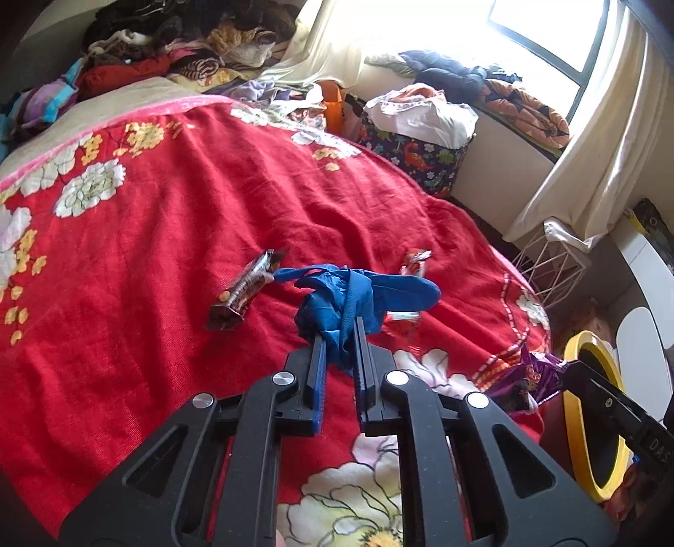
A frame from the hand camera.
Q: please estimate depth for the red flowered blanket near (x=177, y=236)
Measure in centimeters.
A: Approximately 17.0 cm.
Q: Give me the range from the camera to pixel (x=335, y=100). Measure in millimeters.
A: Approximately 1252 mm.
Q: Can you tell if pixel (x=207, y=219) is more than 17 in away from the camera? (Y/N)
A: N.
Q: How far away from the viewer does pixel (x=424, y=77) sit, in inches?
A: Approximately 42.5 in.
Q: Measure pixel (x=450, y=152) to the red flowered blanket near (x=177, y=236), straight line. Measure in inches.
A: Approximately 42.1 in.
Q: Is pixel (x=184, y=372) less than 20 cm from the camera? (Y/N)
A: Y.
